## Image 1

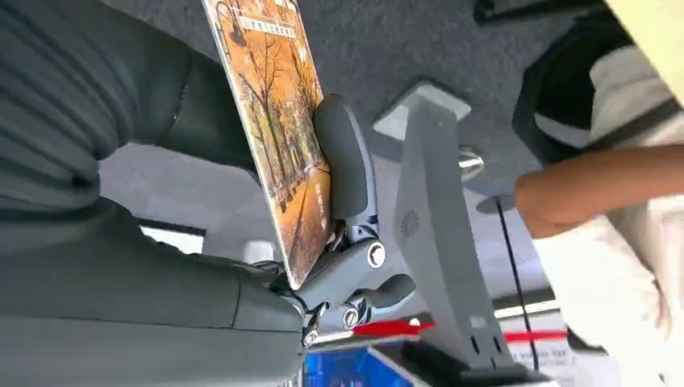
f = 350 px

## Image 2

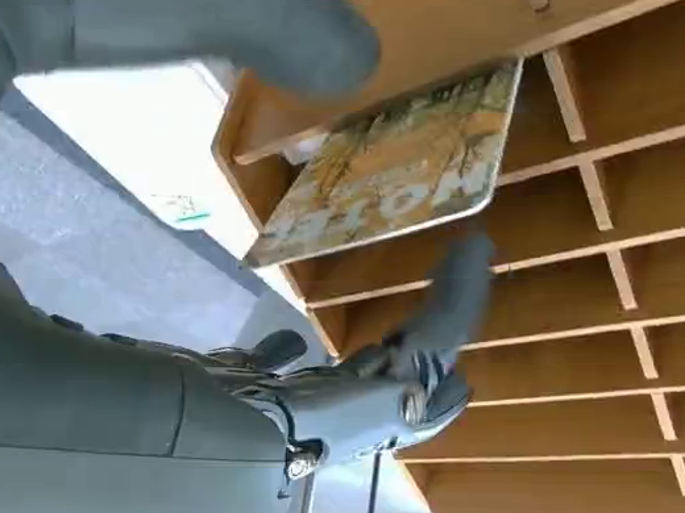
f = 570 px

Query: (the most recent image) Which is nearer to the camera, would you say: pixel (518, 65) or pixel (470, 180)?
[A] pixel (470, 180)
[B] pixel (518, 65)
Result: [A] pixel (470, 180)
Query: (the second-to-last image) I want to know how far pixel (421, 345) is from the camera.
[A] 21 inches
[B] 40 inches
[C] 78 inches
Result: [B] 40 inches
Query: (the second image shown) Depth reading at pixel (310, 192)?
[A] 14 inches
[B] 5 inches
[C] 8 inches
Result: [B] 5 inches
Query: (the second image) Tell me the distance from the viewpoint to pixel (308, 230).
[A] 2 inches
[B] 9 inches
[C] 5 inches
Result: [C] 5 inches
